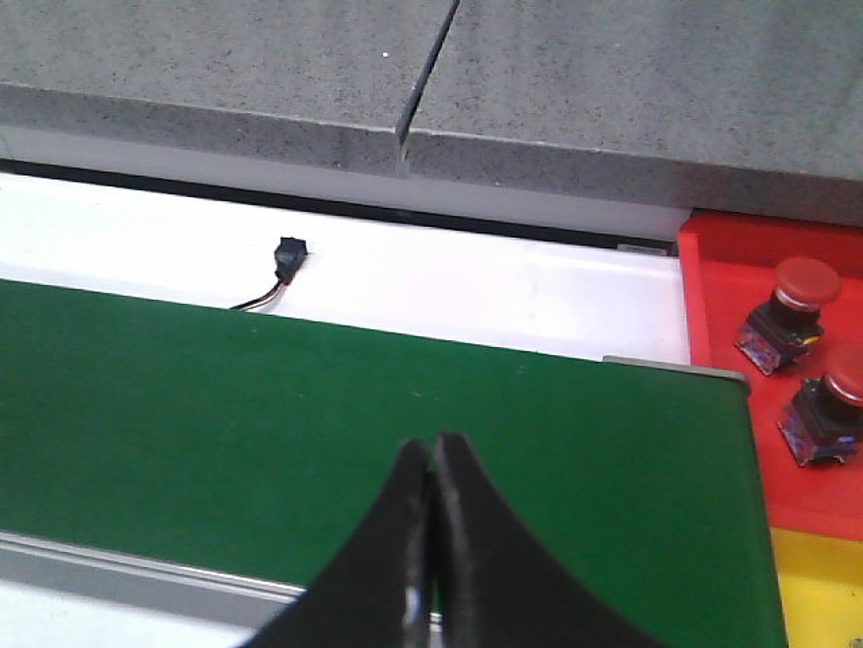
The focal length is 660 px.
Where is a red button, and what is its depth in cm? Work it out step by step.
Pixel: (807, 280)
Edges: (777, 280), (840, 280)
Apparent size = 840 − 777 = 63 px
Real size ≈ 3.7 cm
Distance = focal length × real size ÷ apparent size = 660 × 3.7 ÷ 63 = 38.8 cm
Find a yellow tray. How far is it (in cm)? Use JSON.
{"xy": [819, 567], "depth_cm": 35.3}
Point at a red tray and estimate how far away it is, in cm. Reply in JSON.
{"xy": [730, 250], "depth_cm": 51.2}
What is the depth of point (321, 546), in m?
0.301
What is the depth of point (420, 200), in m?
0.547
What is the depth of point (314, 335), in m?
0.382
